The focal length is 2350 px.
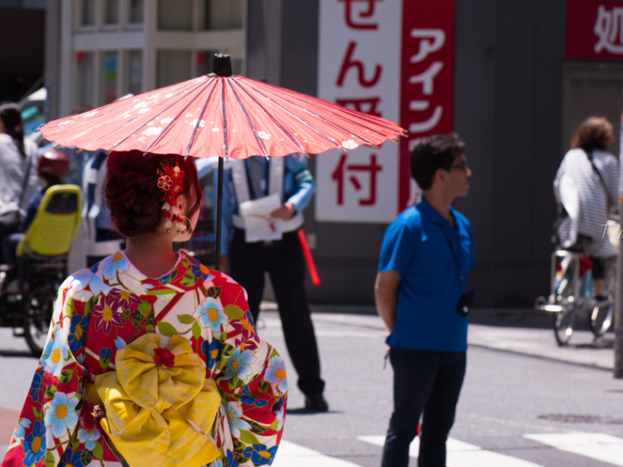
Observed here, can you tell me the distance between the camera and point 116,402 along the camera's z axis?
577cm

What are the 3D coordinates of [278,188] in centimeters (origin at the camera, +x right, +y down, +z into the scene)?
(-22, -31, 1608)

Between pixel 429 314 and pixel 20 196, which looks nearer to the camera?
pixel 429 314

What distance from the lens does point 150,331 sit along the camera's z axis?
5922 millimetres

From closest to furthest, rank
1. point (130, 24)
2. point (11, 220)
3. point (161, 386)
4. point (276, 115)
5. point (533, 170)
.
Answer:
1. point (161, 386)
2. point (276, 115)
3. point (11, 220)
4. point (533, 170)
5. point (130, 24)

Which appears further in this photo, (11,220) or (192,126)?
(11,220)

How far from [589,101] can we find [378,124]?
23.1 metres

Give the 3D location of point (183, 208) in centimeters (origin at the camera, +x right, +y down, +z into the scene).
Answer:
(-34, -7, 620)

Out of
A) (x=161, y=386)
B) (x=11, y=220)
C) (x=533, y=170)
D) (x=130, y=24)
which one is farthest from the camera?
(x=130, y=24)

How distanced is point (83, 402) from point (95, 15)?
3005 centimetres

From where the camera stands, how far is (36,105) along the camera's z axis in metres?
40.2

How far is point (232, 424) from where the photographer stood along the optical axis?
6193mm

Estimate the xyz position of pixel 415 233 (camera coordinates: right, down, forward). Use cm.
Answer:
(48, 0, 1087)

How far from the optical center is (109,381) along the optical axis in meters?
5.86

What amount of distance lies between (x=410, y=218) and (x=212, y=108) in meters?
4.11

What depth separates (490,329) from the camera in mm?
26414

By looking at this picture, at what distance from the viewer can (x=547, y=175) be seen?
2944 cm

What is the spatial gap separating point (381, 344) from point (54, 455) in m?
18.0

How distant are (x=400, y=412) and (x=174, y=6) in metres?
24.7

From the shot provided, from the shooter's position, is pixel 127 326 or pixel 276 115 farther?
pixel 276 115

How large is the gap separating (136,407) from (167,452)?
136mm

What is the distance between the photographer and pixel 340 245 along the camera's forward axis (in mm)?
29142

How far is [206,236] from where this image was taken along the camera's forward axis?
23482mm
